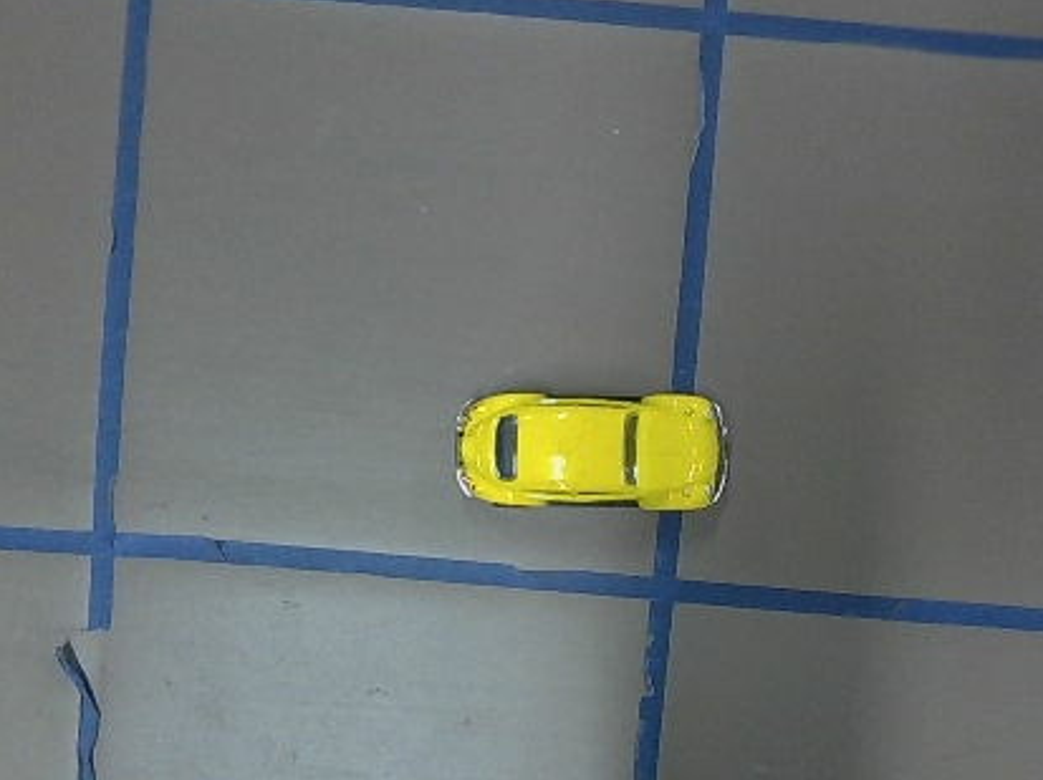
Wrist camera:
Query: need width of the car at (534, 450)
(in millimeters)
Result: 43 mm
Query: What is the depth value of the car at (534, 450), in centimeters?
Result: 46.9 cm
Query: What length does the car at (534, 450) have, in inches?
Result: 4.4 in
